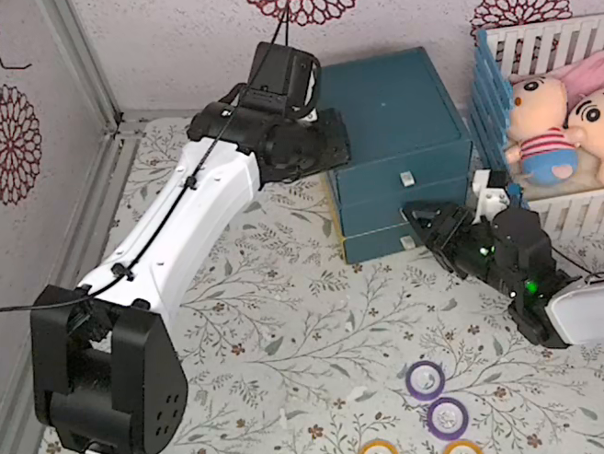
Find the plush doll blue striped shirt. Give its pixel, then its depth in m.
(551, 159), 1.031 m
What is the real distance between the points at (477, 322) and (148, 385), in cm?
57.6
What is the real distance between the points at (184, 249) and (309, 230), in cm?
56.0
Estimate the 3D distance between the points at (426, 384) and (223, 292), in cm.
33.0
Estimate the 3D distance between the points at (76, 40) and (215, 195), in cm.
71.9
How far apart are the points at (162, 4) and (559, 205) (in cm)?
70.3
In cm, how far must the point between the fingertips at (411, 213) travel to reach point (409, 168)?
7.2
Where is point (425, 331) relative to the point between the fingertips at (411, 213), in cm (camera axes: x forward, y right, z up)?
1.4, 2.0, -16.9
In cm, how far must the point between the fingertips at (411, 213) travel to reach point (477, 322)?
18.4
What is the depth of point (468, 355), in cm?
94.9
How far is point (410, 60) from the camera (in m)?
1.007
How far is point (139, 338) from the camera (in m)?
0.466
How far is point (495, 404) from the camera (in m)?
0.902
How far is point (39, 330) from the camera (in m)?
0.480
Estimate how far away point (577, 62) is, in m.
1.136
